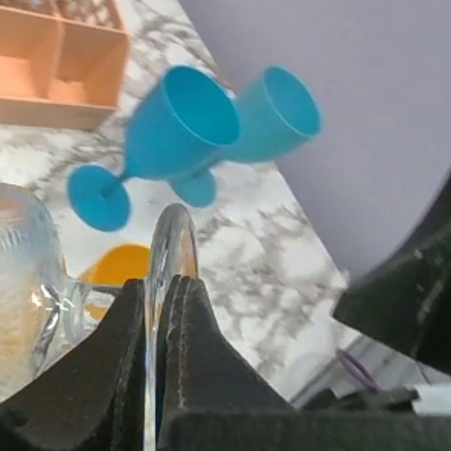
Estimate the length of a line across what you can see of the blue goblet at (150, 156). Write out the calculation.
Actual size: about 18.5 cm
Endpoints: (85, 222), (219, 87)
Size in pixels = sqrt((219 - 85)^2 + (222 - 87)^2) = 190 px
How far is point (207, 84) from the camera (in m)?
0.59
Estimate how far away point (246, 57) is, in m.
0.94
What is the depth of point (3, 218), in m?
0.16
